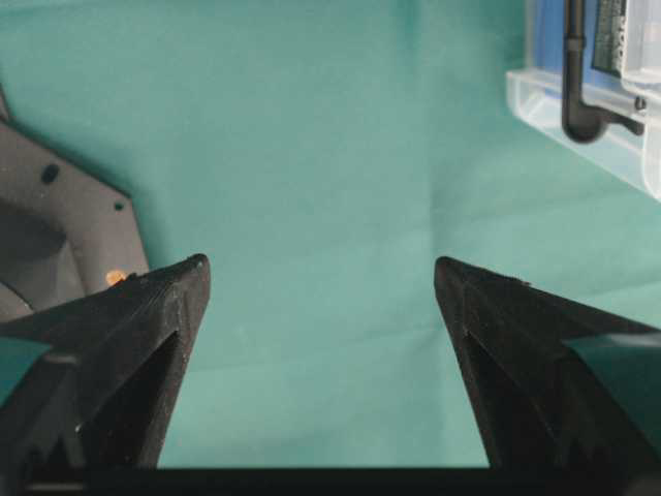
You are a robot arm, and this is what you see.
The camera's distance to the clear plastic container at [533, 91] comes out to 0.383 meters.
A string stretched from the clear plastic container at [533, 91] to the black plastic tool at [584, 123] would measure 0.074 meters.
